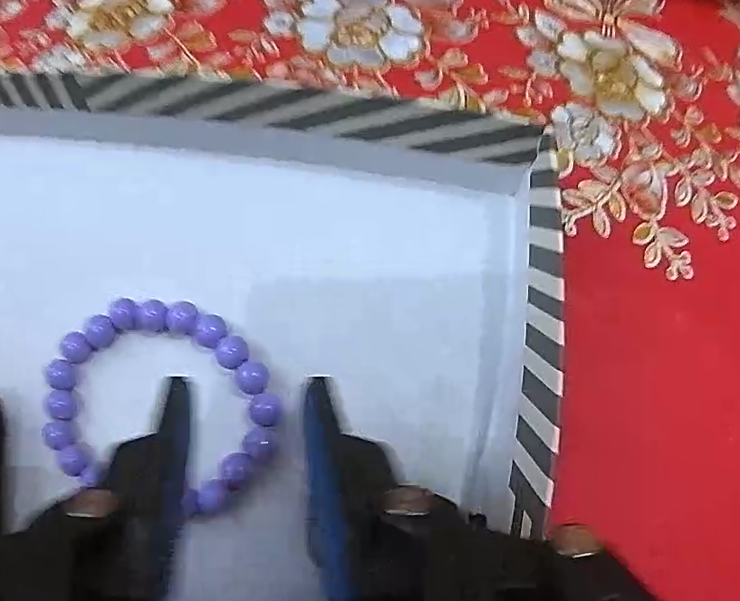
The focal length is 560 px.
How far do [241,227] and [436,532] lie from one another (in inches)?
4.64

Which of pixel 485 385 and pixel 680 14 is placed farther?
pixel 680 14

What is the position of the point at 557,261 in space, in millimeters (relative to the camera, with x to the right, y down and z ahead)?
(47, -9, 134)

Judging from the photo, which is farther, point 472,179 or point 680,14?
point 680,14

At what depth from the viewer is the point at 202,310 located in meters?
0.159

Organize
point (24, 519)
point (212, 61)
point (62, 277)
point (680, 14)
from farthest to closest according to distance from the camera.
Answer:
point (680, 14)
point (212, 61)
point (62, 277)
point (24, 519)

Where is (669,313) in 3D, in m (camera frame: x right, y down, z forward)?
(0.103, 0.006, 0.171)

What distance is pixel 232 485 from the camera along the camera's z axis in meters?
0.138

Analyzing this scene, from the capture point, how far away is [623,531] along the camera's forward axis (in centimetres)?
14.7

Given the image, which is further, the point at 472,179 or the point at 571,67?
the point at 571,67

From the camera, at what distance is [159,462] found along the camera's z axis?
0.293 feet

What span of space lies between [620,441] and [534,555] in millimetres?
93

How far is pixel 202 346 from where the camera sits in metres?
0.155

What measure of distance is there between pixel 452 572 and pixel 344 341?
94 mm

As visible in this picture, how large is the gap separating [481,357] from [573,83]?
0.393 ft

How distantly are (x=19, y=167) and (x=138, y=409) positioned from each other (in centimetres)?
10.5

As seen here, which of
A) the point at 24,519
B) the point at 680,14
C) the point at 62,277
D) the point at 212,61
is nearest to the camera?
the point at 24,519

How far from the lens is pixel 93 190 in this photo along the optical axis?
0.170 m

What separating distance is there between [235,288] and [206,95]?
5.9cm

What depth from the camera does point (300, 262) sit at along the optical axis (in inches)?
6.54

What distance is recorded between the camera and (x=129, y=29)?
202 mm

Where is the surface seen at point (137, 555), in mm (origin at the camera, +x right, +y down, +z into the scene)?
(-32, 38, 70)

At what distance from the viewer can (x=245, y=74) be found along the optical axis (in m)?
0.194
